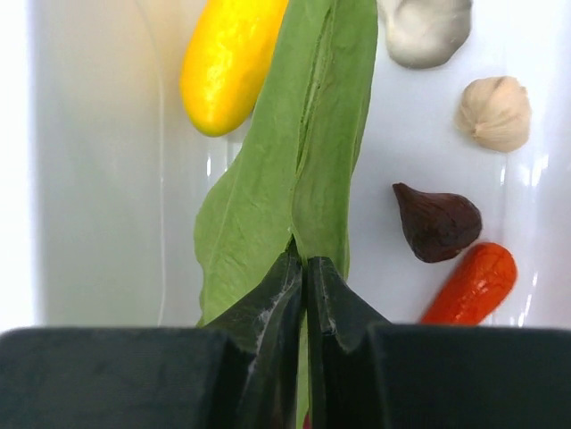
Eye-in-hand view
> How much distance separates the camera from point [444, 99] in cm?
~26.7 cm
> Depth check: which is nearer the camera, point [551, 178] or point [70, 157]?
point [70, 157]
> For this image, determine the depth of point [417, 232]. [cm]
~24.9 cm
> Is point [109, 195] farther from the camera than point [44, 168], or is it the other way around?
point [109, 195]
